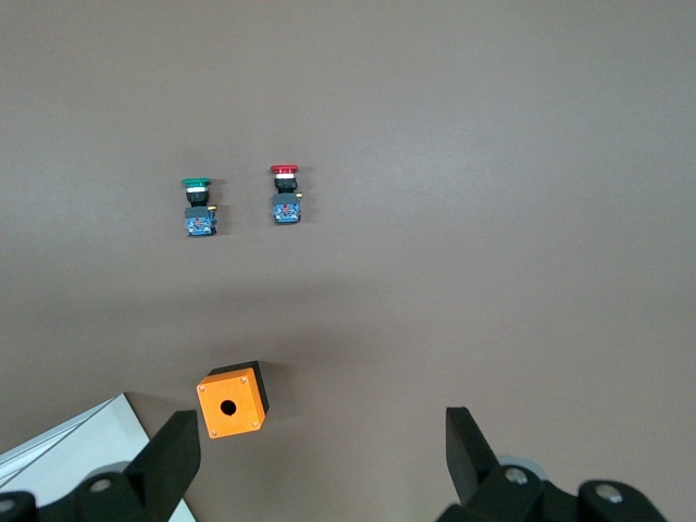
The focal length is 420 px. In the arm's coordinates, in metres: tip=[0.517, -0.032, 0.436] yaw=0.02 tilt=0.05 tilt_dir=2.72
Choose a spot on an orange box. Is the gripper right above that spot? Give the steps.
Orange box: pixel (233, 397)
Where the gripper would land: (354, 275)
Error right in the image ≈ -0.163 m
Error up in the image ≈ -0.158 m
Image right, in the arm's axes = (cos(yaw), sin(yaw)) = (cos(0.02), sin(0.02)) = (1.000, 0.020)
Image up, in the arm's axes = (-sin(yaw), cos(yaw)) = (-0.020, 1.000)
Move = error right × image right + error up × image up = -0.163 × (1.000, 0.020) + (-0.158) × (-0.020, 1.000) = (-0.160, -0.161) m
Target = tip + move = (0.517, -0.032) + (-0.160, -0.161) = (0.357, -0.193) m
Length of the move = √((-0.160)² + (-0.161)²) = 0.227 m
Lined up (within 0.02 m)? 0.227 ≥ 0.02, so no
